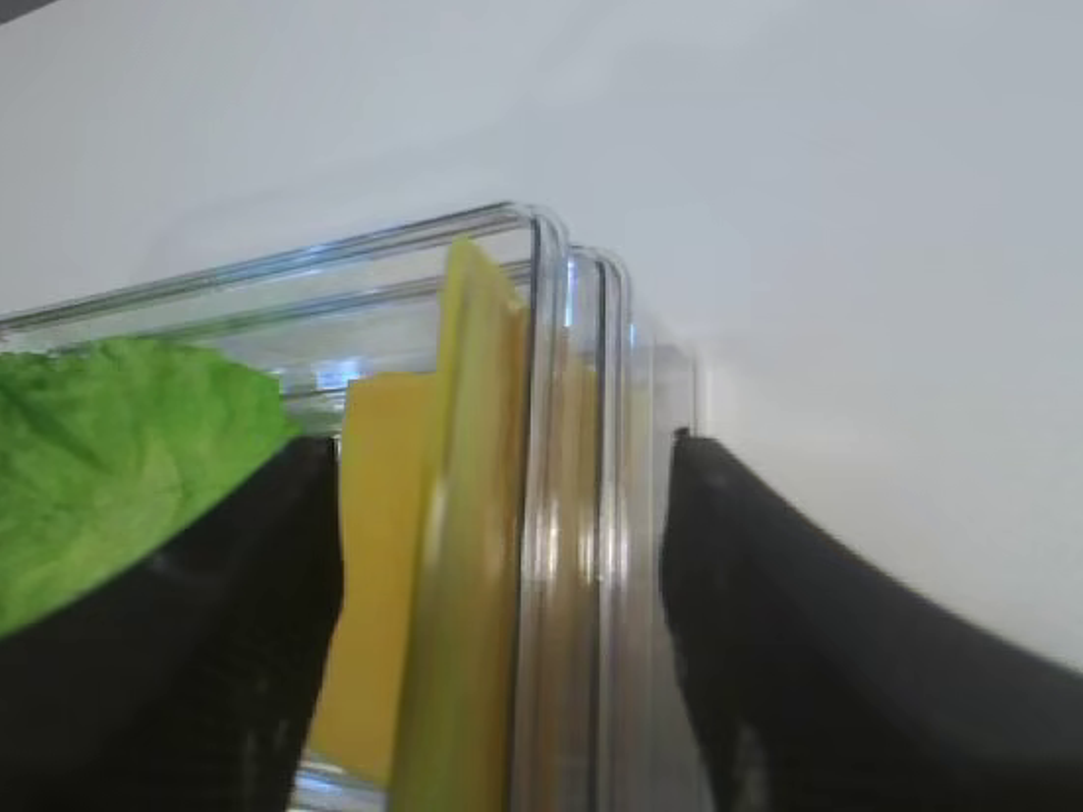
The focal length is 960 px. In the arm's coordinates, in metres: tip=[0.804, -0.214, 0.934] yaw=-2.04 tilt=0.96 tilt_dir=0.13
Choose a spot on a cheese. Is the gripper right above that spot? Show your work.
Cheese: pixel (470, 518)
Where the gripper would land: (802, 574)
Error right in the image ≈ -0.014 m
Error up in the image ≈ 0.001 m
Image right, in the arm's axes = (cos(yaw), sin(yaw)) = (cos(-2.04), sin(-2.04)) = (-0.452, -0.892)
Image up, in the arm's axes = (-sin(yaw), cos(yaw)) = (0.892, -0.452)
Move = error right × image right + error up × image up = -0.014 × (-0.452, -0.892) + 0.001 × (0.892, -0.452) = (0.007, 0.012) m
Target = tip + move = (0.804, -0.214) + (0.007, 0.012) = (0.811, -0.202) m
Distance to move = √(0.007² + 0.012²) = 0.014 m
Lined up (within 0.02 m)? 0.014 < 0.02, so yes
